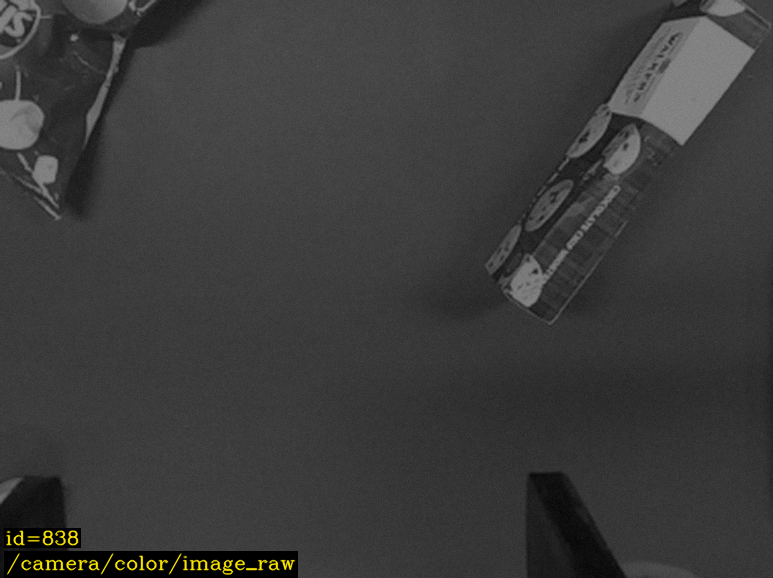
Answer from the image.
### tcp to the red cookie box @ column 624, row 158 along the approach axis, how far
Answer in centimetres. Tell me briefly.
Around 34.2 cm to go.

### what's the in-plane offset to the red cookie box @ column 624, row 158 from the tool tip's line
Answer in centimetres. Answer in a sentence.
Move the gripper 18.8 cm right and 3.7 cm up.

